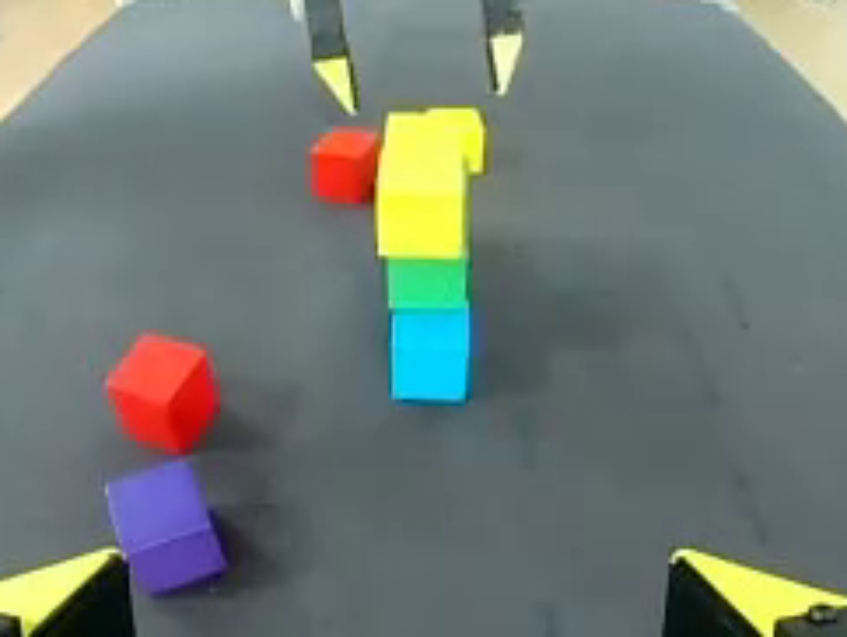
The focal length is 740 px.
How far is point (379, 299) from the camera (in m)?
0.345
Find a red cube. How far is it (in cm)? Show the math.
Location: (162, 386)
Edges: (126, 352), (206, 431)
Apparent size = sqrt((206 - 126)**2 + (431 - 352)**2) = 112 px
Actual size ~ 4.3 cm
Distance from the camera = focal length * actual size / apparent size = 740 * 4.3 / 112 = 28.4 cm
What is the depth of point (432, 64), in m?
0.566
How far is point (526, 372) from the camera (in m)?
0.308
